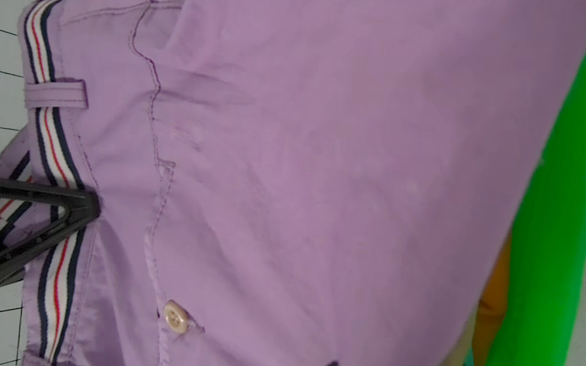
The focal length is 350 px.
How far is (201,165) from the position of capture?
6.71 inches

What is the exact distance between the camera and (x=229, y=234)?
6.34 inches

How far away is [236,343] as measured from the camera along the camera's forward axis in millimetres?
158

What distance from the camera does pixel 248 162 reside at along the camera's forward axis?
0.488 feet

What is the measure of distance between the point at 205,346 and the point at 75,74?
0.463 ft

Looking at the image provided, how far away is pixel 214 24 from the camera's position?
146 mm

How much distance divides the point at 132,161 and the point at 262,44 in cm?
10.0

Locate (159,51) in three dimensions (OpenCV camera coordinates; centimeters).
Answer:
(-5.7, -5.5, 17.0)

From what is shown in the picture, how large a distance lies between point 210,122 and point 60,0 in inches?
4.25

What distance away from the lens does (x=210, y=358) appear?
0.168 m

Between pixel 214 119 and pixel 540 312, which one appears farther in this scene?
pixel 214 119

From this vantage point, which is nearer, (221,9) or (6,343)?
(221,9)

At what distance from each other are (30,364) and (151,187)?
118 millimetres

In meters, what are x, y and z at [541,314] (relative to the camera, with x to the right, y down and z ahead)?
(0.092, 0.046, 0.113)

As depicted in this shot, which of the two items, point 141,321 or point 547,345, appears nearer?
point 547,345

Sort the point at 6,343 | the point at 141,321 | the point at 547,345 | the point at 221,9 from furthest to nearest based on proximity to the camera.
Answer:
the point at 6,343 → the point at 141,321 → the point at 221,9 → the point at 547,345

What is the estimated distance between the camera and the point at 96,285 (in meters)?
0.209

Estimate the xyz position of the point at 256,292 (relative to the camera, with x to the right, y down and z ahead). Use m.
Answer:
(-0.014, 0.042, 0.149)

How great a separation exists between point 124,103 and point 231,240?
0.283 feet

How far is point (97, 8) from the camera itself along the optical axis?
18.7 centimetres

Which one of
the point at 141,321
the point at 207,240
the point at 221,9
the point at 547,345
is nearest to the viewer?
the point at 547,345

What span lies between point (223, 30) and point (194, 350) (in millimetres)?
134

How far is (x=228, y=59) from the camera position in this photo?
0.481 ft
